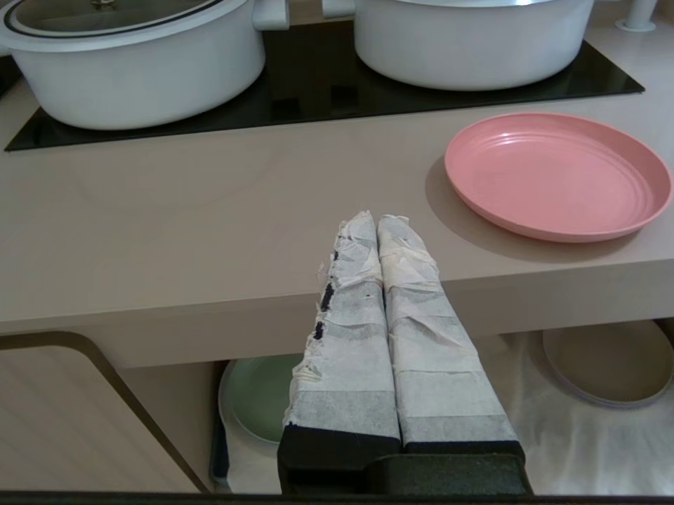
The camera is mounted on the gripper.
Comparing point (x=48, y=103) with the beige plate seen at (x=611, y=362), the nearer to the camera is point (x=48, y=103).
